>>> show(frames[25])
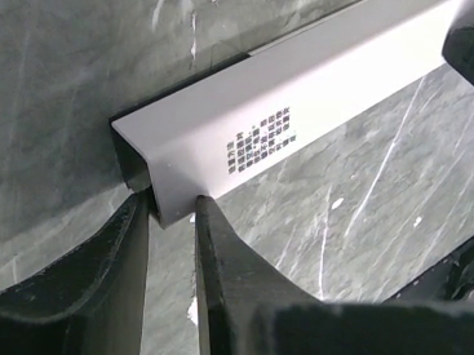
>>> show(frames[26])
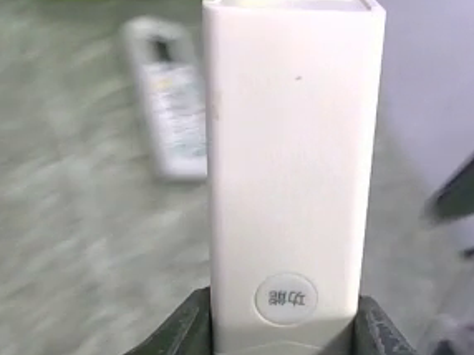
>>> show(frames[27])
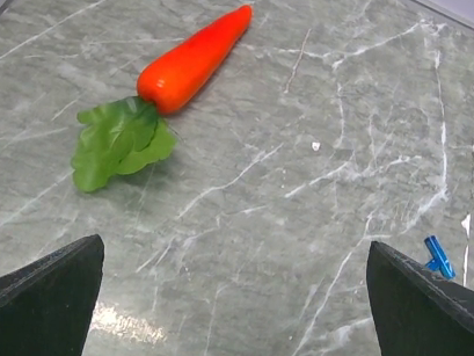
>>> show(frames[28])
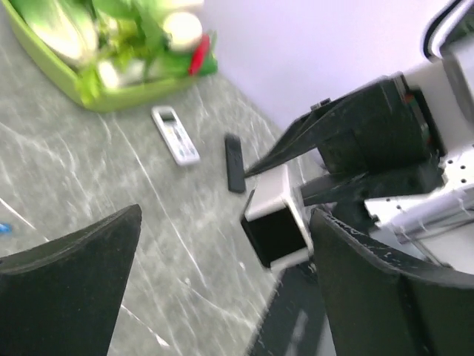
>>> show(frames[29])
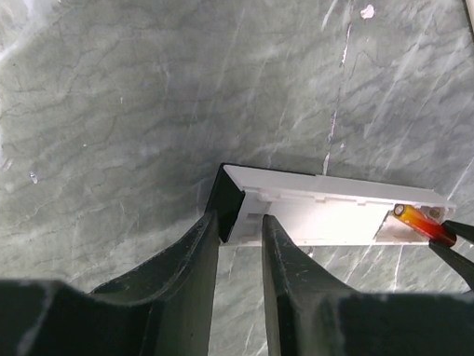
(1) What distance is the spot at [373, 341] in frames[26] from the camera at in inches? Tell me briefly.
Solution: Around 4.3 in.
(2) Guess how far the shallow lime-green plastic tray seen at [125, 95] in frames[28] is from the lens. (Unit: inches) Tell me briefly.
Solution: Close to 18.8 in.
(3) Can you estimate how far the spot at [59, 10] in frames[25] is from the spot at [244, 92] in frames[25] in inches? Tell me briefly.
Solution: That's roughly 2.2 in.
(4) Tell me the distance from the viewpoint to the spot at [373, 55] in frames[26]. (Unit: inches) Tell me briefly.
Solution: Estimated at 4.2 in.
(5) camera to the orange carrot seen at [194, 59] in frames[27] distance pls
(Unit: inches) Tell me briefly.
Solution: Roughly 16.6 in.
